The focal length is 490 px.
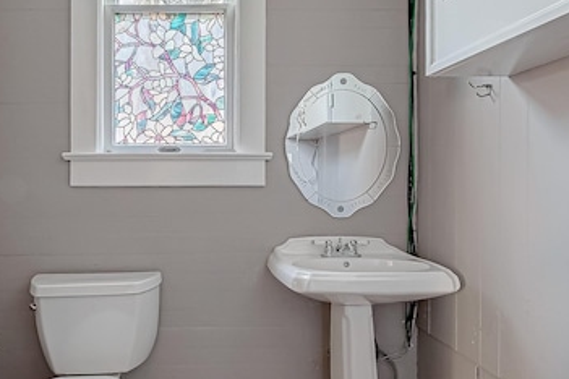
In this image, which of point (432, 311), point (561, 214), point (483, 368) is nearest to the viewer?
point (561, 214)

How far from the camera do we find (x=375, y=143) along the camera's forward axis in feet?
6.73

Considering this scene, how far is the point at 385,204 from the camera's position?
206cm

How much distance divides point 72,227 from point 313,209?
0.96m

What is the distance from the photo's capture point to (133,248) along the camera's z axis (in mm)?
1835

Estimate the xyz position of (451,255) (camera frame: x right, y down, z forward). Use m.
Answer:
(0.57, 0.23, 1.84)

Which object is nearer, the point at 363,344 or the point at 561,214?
the point at 561,214

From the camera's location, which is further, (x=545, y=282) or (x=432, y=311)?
(x=432, y=311)

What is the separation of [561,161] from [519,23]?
1.45ft

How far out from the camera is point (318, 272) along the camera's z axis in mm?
1531

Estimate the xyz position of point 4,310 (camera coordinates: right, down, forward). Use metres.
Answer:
(-1.09, 0.47, 1.73)

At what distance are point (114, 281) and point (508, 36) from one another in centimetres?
135

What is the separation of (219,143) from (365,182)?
0.61 meters

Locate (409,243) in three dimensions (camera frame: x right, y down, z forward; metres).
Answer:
(0.48, 0.22, 2.06)

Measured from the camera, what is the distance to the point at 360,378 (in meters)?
1.67

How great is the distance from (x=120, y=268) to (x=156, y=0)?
1.09 m

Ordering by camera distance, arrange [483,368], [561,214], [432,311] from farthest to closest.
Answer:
1. [432,311]
2. [483,368]
3. [561,214]

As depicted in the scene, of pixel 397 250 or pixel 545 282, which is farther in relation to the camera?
pixel 397 250

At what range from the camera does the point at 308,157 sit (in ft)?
6.51

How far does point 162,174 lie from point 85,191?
0.31 m

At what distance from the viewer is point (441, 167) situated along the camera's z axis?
6.27 ft

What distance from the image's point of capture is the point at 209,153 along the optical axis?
6.19 feet

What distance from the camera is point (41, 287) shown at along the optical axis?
5.10 feet
